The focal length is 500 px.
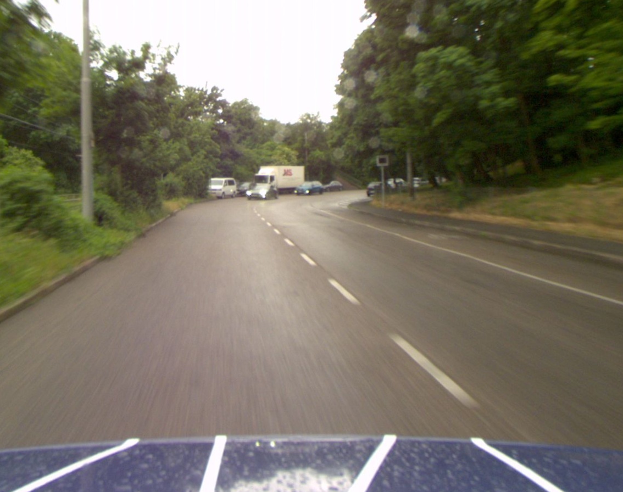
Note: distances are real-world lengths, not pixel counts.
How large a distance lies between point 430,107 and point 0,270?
16.4 m

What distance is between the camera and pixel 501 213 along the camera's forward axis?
740 inches

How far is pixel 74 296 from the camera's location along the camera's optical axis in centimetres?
723

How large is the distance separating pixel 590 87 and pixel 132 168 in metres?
15.0

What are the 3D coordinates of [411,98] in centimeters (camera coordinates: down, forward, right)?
(-646, 2217, 410)

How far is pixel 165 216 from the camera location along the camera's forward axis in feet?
70.6

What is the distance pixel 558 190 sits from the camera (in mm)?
20274

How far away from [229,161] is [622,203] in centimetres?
5037

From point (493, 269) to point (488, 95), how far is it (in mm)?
8992

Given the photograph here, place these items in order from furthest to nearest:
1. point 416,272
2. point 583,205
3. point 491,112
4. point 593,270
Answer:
point 491,112
point 583,205
point 593,270
point 416,272

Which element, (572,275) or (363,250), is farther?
(363,250)

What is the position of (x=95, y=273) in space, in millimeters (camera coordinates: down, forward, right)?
(549, 9091, -4162)

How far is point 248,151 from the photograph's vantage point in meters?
63.9

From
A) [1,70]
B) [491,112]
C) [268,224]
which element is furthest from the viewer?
[268,224]

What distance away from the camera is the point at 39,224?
30.1 feet

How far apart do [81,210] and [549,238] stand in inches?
503

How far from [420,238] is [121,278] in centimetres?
965

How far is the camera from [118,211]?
1556cm

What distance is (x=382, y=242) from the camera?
1518cm

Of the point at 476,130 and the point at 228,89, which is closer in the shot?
the point at 476,130

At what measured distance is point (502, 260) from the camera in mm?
11859

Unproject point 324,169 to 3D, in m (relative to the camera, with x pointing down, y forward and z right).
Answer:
(-11.33, 73.58, 1.18)

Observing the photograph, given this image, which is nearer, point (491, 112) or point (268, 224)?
point (491, 112)
